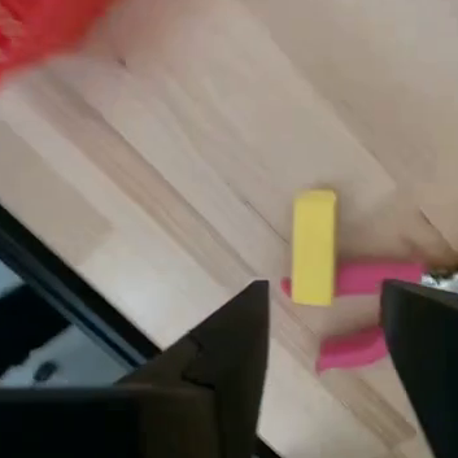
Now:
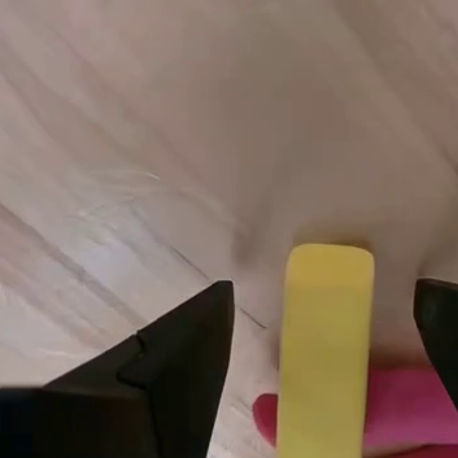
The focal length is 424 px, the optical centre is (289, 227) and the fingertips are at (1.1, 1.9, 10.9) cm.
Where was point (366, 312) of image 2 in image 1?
[331, 228]
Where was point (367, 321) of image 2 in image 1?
[332, 233]
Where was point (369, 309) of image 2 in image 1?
[333, 224]
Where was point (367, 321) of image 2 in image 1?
[332, 233]
